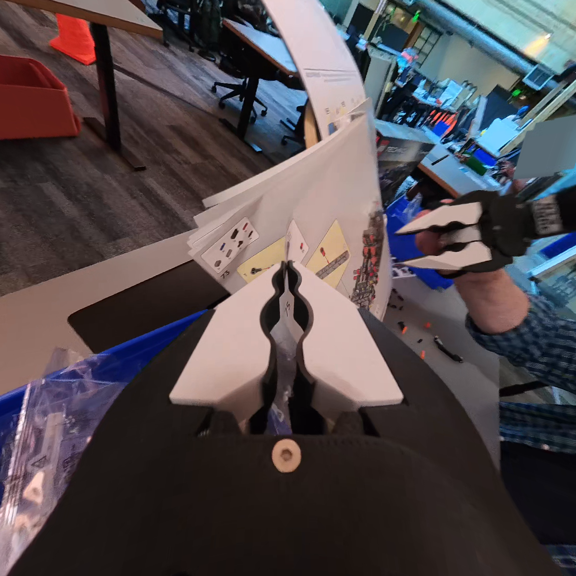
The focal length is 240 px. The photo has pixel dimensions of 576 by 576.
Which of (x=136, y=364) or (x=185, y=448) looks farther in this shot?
(x=136, y=364)

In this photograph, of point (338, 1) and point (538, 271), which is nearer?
point (538, 271)

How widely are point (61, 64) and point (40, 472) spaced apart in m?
3.11

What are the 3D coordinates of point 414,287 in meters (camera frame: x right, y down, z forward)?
(0.377, -0.001, 0.721)

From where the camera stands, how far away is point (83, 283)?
0.35 metres

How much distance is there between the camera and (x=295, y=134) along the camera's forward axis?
10.499 feet

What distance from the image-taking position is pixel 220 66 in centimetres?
265.5

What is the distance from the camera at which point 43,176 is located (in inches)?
51.08

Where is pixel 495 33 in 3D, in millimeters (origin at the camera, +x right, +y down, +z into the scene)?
(3834, -4711, 4472)

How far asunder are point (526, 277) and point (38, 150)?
5.46 meters

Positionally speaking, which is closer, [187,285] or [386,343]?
[386,343]

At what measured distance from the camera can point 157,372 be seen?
0.232 ft

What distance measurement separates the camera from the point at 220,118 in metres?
2.50

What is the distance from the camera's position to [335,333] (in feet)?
0.27

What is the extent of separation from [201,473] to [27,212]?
5.563 feet

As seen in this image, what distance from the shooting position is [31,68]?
1.37 meters

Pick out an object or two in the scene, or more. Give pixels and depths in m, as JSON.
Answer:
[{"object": "dark Lego box", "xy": [399, 156], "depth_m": 0.663}]

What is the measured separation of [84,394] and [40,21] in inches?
150.31
